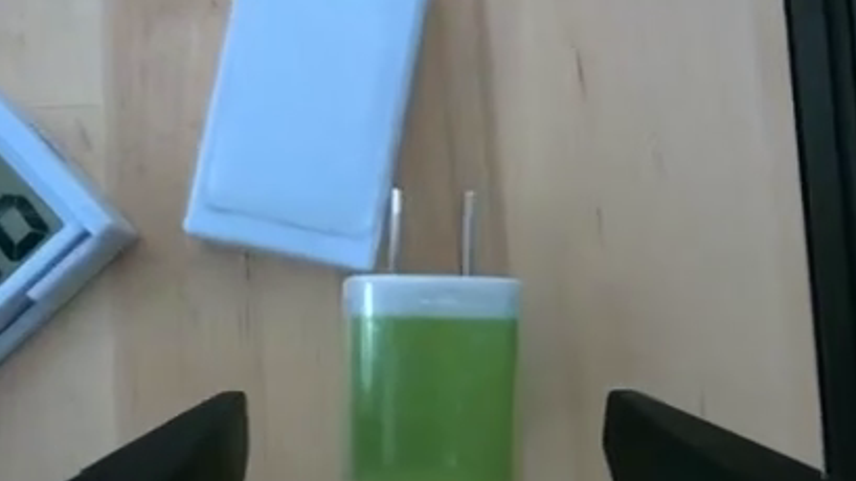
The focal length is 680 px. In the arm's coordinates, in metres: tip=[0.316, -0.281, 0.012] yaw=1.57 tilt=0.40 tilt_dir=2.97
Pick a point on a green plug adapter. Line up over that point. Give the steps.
Green plug adapter: pixel (428, 379)
Spot straight below the gripper: (432, 415)
Offset right in the picture: about -0.001 m
Offset up in the picture: about 0.006 m
Picture right, in the arm's axes = (cos(yaw), sin(yaw)) = (cos(1.57), sin(1.57)) = (0.001, 1.000)
Picture up, in the arm's axes = (-sin(yaw), cos(yaw)) = (-1.000, 0.001)
Move = offset right * picture right + offset up * picture up = -0.001 * (0.001, 1.000) + 0.006 * (-1.000, 0.001) = (-0.006, -0.001) m
Goal = tip + move = (0.316, -0.281) + (-0.006, -0.001) = (0.310, -0.282) m
Distance to move = sqrt((-0.006)^2 + (-0.001)^2) = 0.006 m
Already lined up (within 0.02 m)? 0.006 < 0.02, so yes
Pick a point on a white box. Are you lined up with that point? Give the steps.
White box: pixel (312, 82)
Spot straight below the gripper: (432, 415)
Offset right in the picture: about -0.019 m
Offset up in the picture: about 0.056 m
Picture right, in the arm's axes = (cos(yaw), sin(yaw)) = (cos(1.57), sin(1.57)) = (0.001, 1.000)
Picture up, in the arm's axes = (-sin(yaw), cos(yaw)) = (-1.000, 0.001)
Move = offset right * picture right + offset up * picture up = -0.019 * (0.001, 1.000) + 0.056 * (-1.000, 0.001) = (-0.056, -0.019) m
Goal = tip + move = (0.316, -0.281) + (-0.056, -0.019) = (0.260, -0.300) m
Distance to move = sqrt((-0.056)^2 + (-0.019)^2) = 0.059 m
Lined up (within 0.02 m)? 0.059 >= 0.02, so no
